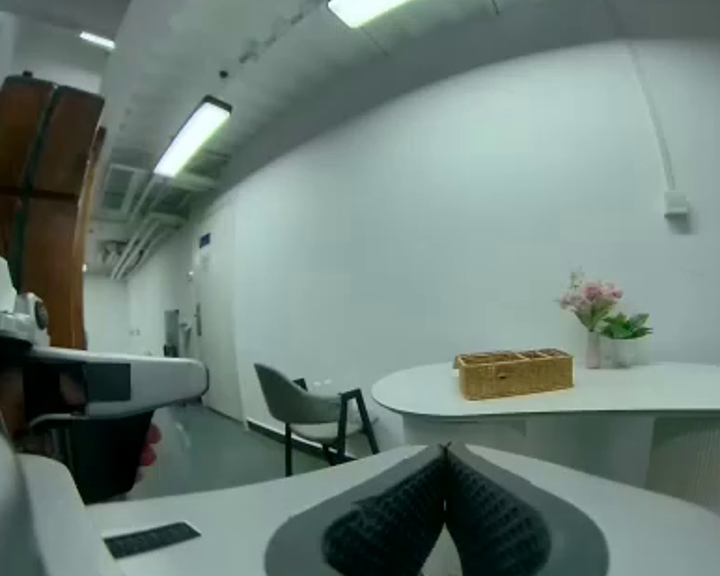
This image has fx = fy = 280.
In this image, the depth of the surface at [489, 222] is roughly 117.8 cm.
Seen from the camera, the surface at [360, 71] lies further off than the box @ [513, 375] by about 120.1 cm.
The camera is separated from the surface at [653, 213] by 70.9 cm.
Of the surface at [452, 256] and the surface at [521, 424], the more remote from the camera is the surface at [452, 256].
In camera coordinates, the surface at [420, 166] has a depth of 144.4 cm.
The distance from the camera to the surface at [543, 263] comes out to 100.9 cm.
